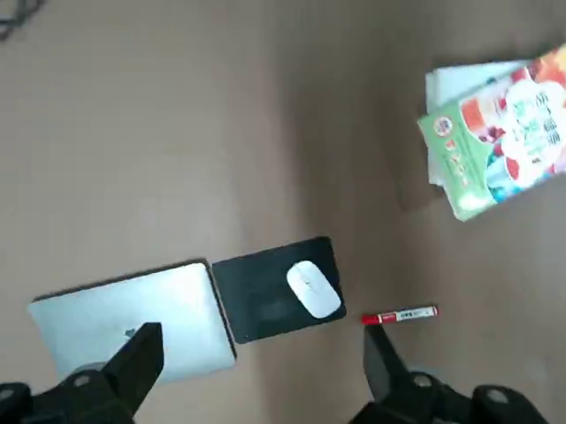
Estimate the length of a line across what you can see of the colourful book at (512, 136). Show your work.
Physical size ≈ 17.3 cm
Endpoints: (487, 84), (536, 183)
Size in pixels = √((536 − 487)² + (183 − 84)²) = 110 px
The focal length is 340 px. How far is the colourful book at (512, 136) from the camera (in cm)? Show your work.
Distance from the camera = focal length × physical size ÷ size in pixels = 340 × 17.3 ÷ 110 = 53.5 cm
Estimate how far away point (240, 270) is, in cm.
58.7
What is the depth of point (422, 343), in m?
0.651
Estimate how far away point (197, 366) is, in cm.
61.9
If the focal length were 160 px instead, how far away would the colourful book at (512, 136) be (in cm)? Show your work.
Distance from the camera = focal length × physical size ÷ size in pixels = 160 × 17.3 ÷ 110 = 25.2 cm
